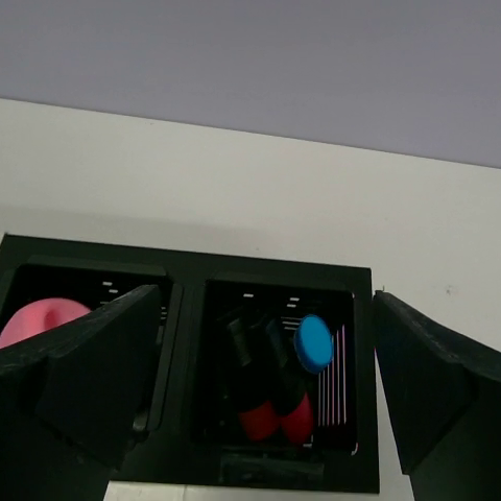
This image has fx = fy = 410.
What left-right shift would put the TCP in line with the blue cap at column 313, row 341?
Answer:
Right 2.2 cm.
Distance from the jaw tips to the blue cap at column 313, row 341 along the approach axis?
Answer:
1.1 cm.
